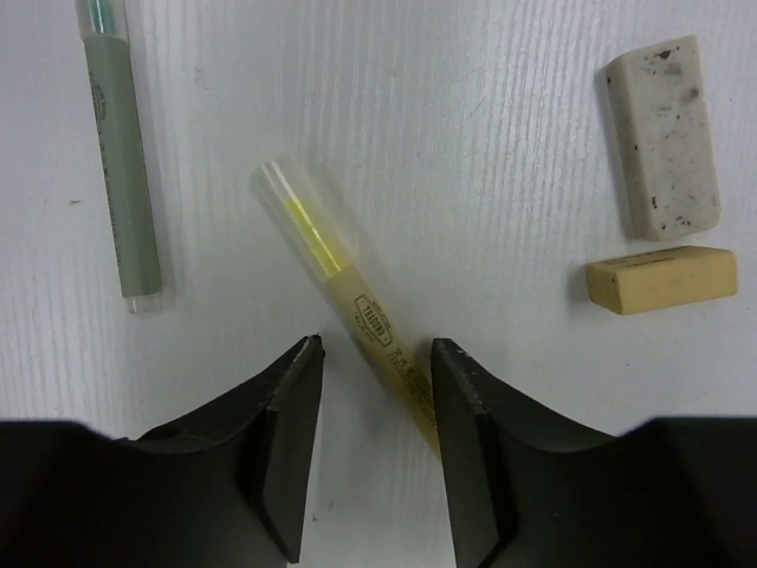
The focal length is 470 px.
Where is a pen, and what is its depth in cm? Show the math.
Pixel: (146, 283)
Edge pixels: (102, 157), (141, 152)
Size in the image = √((141 − 102)² + (157 − 152)²) = 39 px
True size ≈ 1.1 cm
Depth = focal length × true size / size in the image = 470 × 1.1 / 39 = 13.3 cm
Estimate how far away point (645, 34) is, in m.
0.135
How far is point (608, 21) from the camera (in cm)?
13.4
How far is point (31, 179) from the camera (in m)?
0.146
